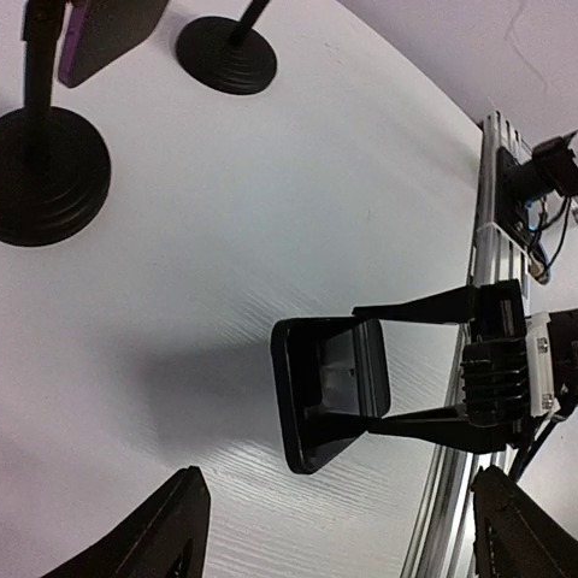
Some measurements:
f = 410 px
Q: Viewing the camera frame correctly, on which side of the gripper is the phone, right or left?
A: Left
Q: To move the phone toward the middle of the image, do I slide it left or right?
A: Right
